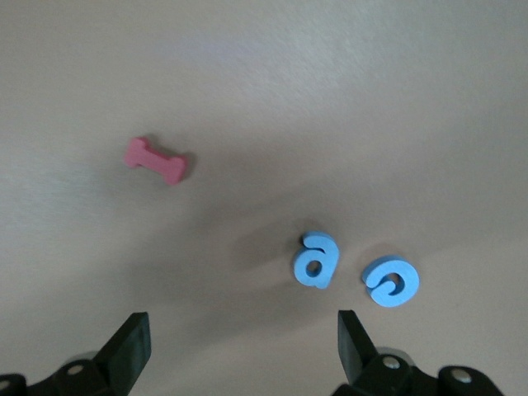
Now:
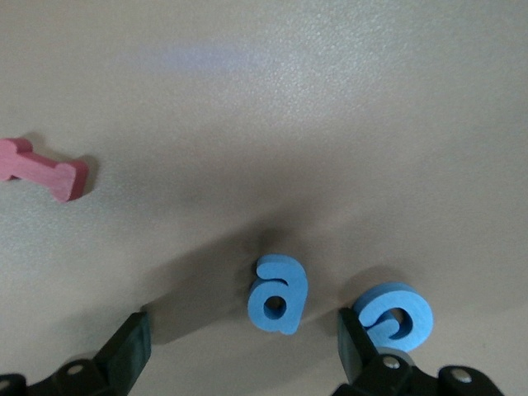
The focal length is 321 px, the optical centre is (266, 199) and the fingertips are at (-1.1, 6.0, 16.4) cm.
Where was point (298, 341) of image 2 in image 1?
[326, 294]
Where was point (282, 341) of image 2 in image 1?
[317, 293]
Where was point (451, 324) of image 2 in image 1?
[433, 287]
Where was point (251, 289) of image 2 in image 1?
[298, 254]
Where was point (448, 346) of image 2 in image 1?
[429, 303]
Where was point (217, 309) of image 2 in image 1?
[271, 268]
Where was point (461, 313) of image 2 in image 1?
[440, 280]
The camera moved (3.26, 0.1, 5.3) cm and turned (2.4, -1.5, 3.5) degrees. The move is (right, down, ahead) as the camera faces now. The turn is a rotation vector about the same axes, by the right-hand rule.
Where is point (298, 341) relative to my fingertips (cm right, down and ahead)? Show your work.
Same point in image 1: (326, 294)
Lens distortion: small
With the camera's turn undone = (326, 294) rotated by (-2.4, 1.5, -3.5) degrees = (342, 305)
Disparity in x = 342 - 298 = 44 px
Pixels from centre = 342 - 266 = 76 px
Depth = (focal length · move right - pixels from centre · move ahead) / disparity = (321 · 3.26 - 76 · 5.3) / 44 = (1046.46 - 402.8) / 44 = 643.66 / 44 = 14.6 cm
Right of the camera = (x - centre x) · depth / focal length = (298 - 266) · 14.6 / 321 = 1.5 cm
Down from the camera = (y - centre y) · depth / focal length = (341 - 199) · 14.6 / 321 = 6.5 cm
Offset = (right, down, depth) - fingertips = (1.5, 6.5, 14.6) - (-1.1, 6.0, 16.4) = (2.6, 0.5, -1.8) cm
If I closed now, would that point be between the fingertips? maybe
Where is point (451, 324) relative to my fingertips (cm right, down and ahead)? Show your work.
Same point in image 1: (433, 287)
Lens distortion: small
With the camera's turn undone = (433, 287) rotated by (-2.4, 1.5, -3.5) degrees = (452, 292)
Disparity in y = 292 - 324 = -32 px
Pixels from centre = 292 - 199 = 93 px
Depth = (focal length · move down - pixels from centre · move ahead) / disparity = (321 · 0.1 - 93 · 5.3) / (-32) = (32.1 - 492.9) / (-32) = -460.8 / (-32) = 14.4 cm
Right of the camera ≈ 8.5 cm
Down from the camera ≈ 5.7 cm
Offset = (right, down, depth) - fingertips = (8.5, 5.7, 14.4) - (-1.1, 6.0, 16.4) = (9.6, -0.3, -2.0) cm
If I closed now, would that point be between the fingertips? no
